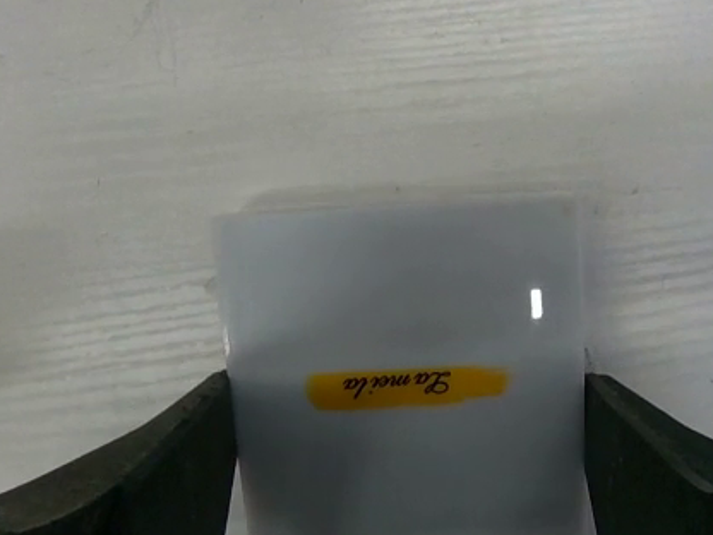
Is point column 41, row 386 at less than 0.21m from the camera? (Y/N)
Y
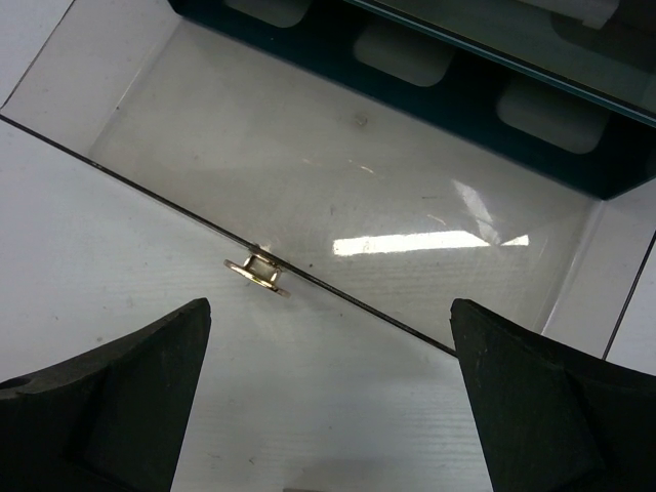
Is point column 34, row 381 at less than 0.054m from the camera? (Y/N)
N
